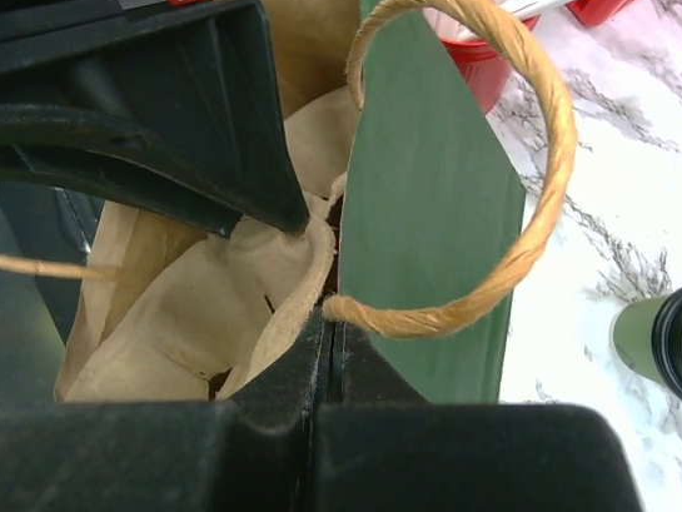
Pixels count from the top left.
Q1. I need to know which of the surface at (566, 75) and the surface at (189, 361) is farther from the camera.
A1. the surface at (566, 75)

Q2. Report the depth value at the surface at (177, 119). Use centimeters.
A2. 13.9cm

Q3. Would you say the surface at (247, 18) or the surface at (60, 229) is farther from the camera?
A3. the surface at (60, 229)

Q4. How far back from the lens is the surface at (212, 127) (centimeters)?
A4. 15.2cm

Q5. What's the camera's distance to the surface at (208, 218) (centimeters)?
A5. 19.6cm

